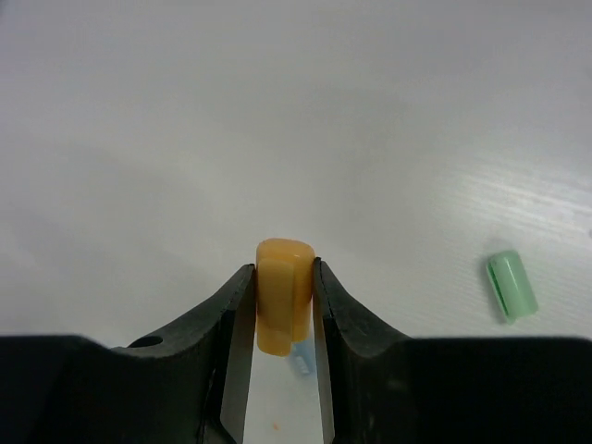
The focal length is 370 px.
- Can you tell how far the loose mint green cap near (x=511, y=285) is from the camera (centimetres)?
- about 21.9 cm
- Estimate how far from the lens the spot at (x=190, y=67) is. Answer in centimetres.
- about 33.7 cm
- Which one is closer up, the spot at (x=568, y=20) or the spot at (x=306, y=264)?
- the spot at (x=306, y=264)
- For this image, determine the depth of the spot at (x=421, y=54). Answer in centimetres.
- about 27.0 cm
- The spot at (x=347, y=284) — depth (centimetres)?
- about 26.9 cm
